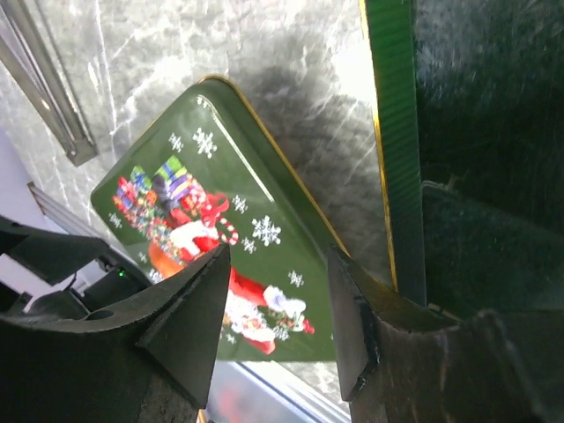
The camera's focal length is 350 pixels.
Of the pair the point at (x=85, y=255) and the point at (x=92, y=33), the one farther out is the point at (x=85, y=255).
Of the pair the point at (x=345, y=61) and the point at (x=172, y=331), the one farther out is the point at (x=345, y=61).
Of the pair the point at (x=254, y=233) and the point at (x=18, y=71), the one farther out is the point at (x=18, y=71).
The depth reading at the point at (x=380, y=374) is 2.5 inches.
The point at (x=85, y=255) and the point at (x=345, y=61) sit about 11.2 inches from each other.
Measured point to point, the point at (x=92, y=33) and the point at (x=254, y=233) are 8.6 inches apart.
